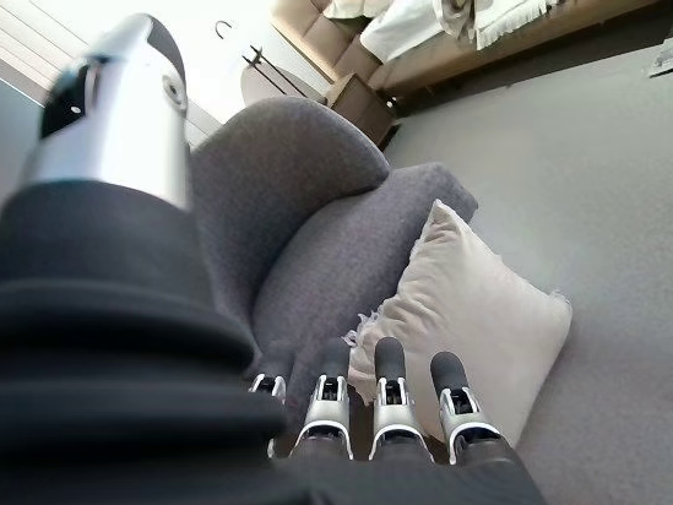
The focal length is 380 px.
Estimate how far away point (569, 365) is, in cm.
80.1
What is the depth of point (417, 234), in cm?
82.2
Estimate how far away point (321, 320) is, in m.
0.798
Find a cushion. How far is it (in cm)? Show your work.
Position in the image: (459, 303)
Edges: (394, 296), (538, 389)
Size in the image = √((538 − 394)² + (389 − 296)²) = 171 px
Actual size ≈ 33.5 cm
Distance from the camera = focal length × actual size ÷ size in the image = 380 × 33.5 ÷ 171 = 74.4 cm
